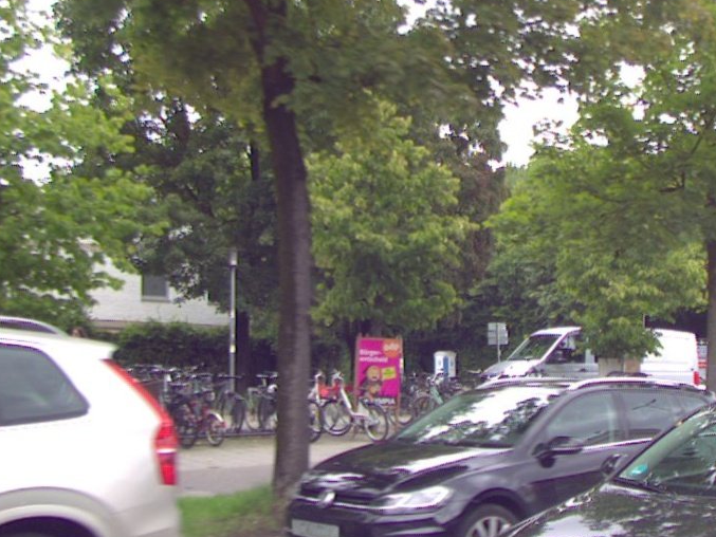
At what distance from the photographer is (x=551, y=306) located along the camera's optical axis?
60.2m

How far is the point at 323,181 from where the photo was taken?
19771mm

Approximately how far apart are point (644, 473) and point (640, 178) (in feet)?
32.2

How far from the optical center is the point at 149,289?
4720 centimetres

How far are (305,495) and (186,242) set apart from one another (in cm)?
2006

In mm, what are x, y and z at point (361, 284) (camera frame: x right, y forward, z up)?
(63, 19072, -308)

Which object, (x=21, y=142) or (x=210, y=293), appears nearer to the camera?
(x=21, y=142)

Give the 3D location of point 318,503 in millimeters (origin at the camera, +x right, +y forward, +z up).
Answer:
(-275, 7269, -1593)

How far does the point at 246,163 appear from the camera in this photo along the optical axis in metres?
31.9

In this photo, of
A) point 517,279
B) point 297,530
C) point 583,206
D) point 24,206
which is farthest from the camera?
point 517,279

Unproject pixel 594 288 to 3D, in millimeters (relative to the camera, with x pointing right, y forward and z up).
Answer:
(5839, 25840, -476)

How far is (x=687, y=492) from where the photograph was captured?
4.58 m

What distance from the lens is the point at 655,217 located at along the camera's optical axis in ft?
45.2

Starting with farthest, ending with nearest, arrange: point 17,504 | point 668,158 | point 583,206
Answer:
point 668,158 → point 583,206 → point 17,504

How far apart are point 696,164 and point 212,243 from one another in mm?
16882

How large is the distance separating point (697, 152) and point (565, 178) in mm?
1906

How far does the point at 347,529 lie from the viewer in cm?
704

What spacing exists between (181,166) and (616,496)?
2384 centimetres

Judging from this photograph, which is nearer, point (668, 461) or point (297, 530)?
point (668, 461)

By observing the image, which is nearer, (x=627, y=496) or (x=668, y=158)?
(x=627, y=496)

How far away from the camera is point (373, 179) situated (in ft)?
63.9

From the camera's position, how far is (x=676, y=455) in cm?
530

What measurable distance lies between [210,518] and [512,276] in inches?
2179
